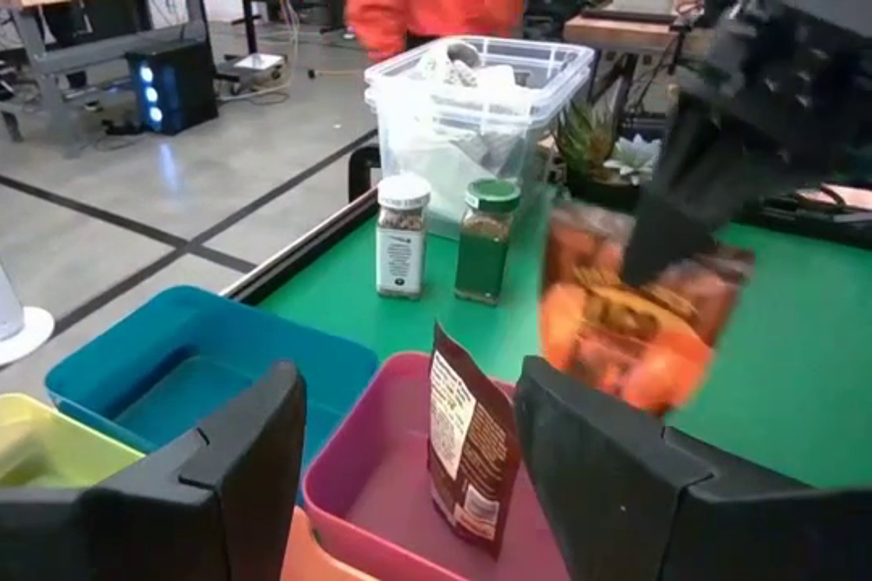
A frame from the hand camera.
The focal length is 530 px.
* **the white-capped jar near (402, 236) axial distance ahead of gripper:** 14.0 in
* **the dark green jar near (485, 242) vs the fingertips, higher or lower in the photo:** higher
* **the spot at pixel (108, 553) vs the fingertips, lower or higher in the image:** lower
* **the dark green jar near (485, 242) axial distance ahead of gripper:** 13.6 in
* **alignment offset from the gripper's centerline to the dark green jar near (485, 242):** 3.8 in to the right, 2.2 in down
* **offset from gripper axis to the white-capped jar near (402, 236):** 1.0 in to the right, 2.1 in down
